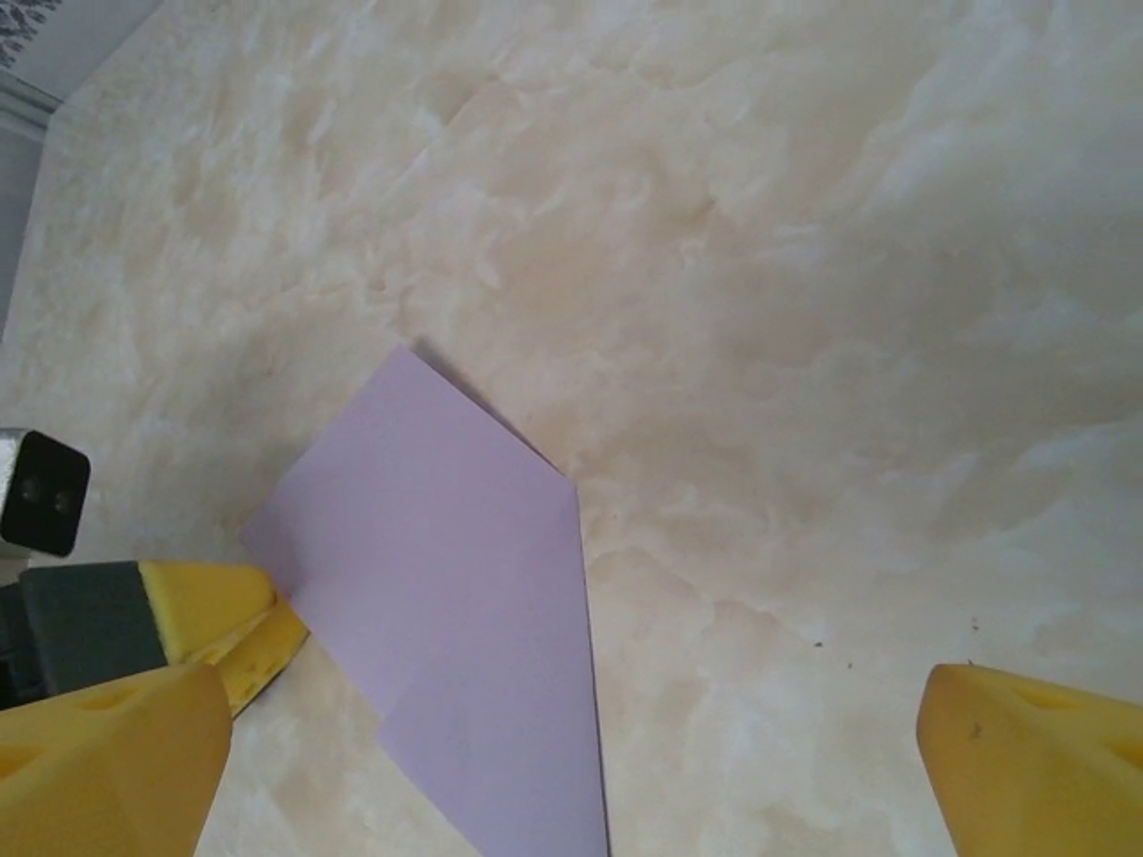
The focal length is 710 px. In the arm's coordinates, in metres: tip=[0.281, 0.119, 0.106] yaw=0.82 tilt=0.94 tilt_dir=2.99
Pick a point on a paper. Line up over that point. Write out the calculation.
Paper: pixel (418, 536)
Going straight down, the gripper lands at: (821, 672)
Offset right in the picture ≈ -0.134 m
Offset up in the picture ≈ 0.044 m
Picture right, in the arm's axes = (cos(yaw), sin(yaw)) = (cos(0.82), sin(0.82)) = (0.682, 0.731)
Picture up, in the arm's axes = (-sin(yaw), cos(yaw)) = (-0.731, 0.682)
Move = offset right · picture right + offset up · picture up = -0.134 · (0.682, 0.731) + 0.044 · (-0.731, 0.682) = (-0.124, -0.068) m
Goal = tip + move = (0.281, 0.119) + (-0.124, -0.068) = (0.157, 0.051) m
Distance to move = √((-0.124)² + (-0.068)²) = 0.141 m
Lined up before the move (within 0.02 m)? 0.141 ≥ 0.02, so no
